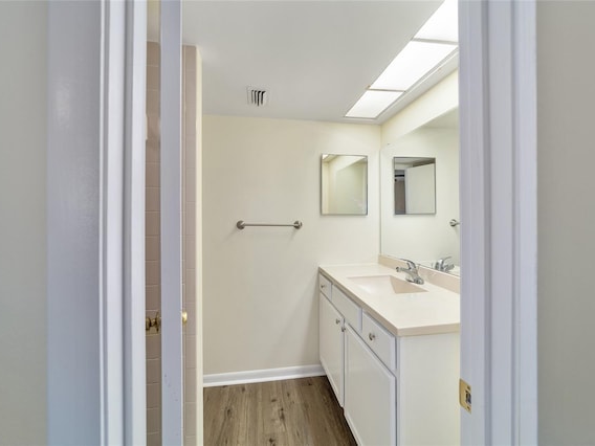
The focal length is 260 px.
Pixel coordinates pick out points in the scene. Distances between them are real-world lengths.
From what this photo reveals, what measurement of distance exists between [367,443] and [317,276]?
3.72ft

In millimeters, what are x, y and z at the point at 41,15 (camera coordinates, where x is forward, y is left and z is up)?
(358, 343, 280)

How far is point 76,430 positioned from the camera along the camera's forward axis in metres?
0.36

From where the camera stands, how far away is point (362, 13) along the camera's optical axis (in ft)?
3.45

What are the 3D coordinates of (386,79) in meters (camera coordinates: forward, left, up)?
(1.56, -0.54, 0.88)

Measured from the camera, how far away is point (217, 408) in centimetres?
183

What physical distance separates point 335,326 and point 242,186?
1.26 m

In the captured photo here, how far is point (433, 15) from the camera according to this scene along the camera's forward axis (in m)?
1.06

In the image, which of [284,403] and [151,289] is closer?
[151,289]

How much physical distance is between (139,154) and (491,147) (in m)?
0.61

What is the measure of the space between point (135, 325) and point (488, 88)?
0.73 meters

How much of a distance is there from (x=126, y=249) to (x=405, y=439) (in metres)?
1.23

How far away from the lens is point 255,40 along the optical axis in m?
1.22

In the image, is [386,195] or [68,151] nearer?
[68,151]

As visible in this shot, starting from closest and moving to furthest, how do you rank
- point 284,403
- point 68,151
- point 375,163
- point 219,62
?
point 68,151, point 219,62, point 284,403, point 375,163

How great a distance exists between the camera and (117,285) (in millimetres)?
377

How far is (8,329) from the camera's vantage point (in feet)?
1.16

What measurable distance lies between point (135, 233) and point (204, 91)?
1592mm

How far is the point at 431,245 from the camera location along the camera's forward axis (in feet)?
5.57

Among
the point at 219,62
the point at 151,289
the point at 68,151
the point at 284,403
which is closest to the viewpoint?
the point at 68,151

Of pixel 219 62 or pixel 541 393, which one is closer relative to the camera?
pixel 541 393

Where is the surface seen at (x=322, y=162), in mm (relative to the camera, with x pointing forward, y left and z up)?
(2194, -214, 510)

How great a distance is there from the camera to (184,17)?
1.08 m
